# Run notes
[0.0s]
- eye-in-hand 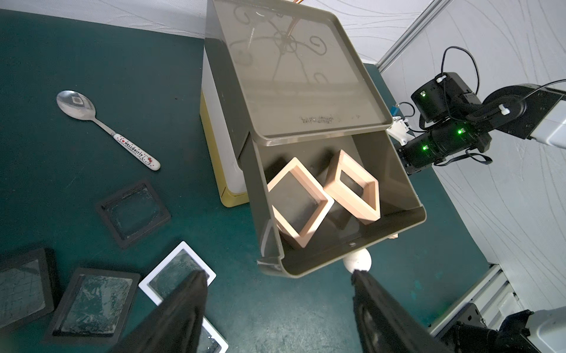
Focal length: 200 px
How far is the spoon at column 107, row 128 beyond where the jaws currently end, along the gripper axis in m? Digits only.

0.247

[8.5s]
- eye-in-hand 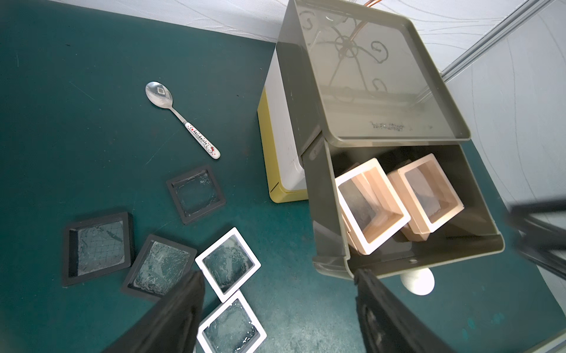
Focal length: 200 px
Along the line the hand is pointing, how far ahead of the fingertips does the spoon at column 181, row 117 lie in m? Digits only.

0.295

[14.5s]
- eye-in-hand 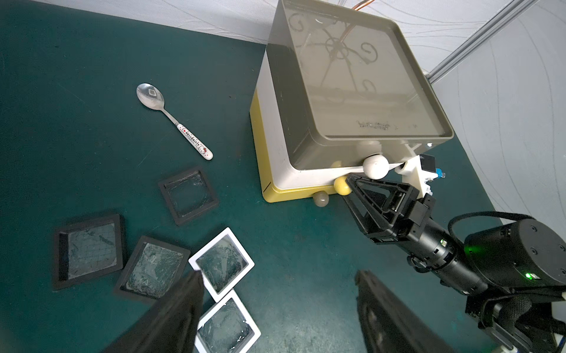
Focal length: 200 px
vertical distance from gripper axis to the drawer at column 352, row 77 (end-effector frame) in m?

0.076 up

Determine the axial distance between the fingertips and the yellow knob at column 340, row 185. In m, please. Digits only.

0.191

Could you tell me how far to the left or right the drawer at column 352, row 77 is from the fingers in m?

0.083 right

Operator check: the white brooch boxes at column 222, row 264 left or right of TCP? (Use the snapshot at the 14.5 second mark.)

left

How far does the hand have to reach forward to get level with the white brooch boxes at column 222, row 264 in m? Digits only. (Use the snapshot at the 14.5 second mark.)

0.147

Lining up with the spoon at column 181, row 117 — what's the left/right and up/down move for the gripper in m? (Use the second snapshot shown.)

0.177 left, then 0.008 up

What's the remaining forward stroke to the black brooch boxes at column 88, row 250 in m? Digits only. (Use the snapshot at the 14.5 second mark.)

0.126

